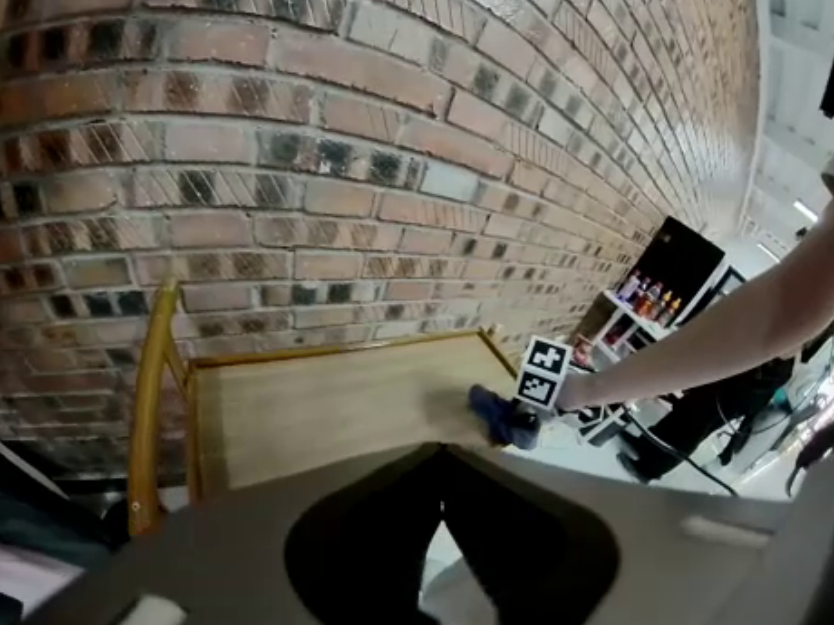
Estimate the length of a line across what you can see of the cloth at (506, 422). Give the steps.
True span ≈ 13.8 cm
Edges: (469, 408), (537, 435)
Span in the image = √((537 − 469)² + (435 − 408)²) = 73 px
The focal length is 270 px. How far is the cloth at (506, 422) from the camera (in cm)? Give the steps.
Depth = focal length × true span ÷ span in the image = 270 × 13.8 ÷ 73 = 51.0 cm
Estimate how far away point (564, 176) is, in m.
0.58
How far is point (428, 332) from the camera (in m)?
0.75
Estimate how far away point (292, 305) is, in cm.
47.1
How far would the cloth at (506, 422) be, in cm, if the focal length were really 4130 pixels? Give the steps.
Depth = focal length × true span ÷ span in the image = 4130 × 13.8 ÷ 73 = 780.7 cm
